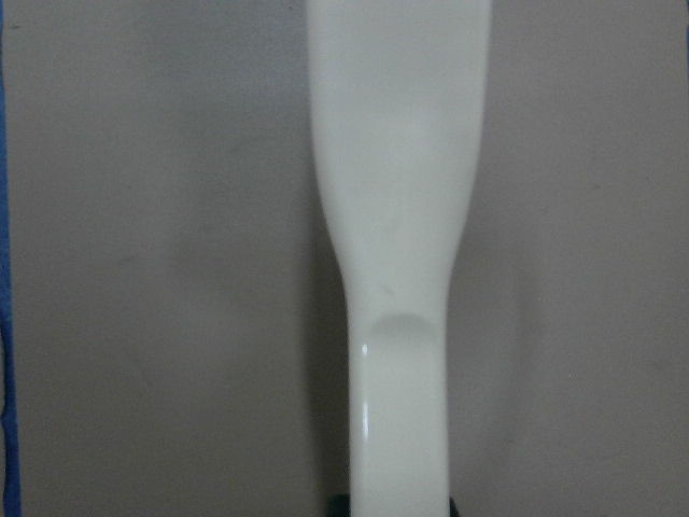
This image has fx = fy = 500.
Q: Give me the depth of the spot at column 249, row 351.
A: 0.285 m
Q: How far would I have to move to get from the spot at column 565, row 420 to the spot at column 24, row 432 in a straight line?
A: 0.312 m
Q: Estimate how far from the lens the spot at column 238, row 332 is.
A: 0.285 m
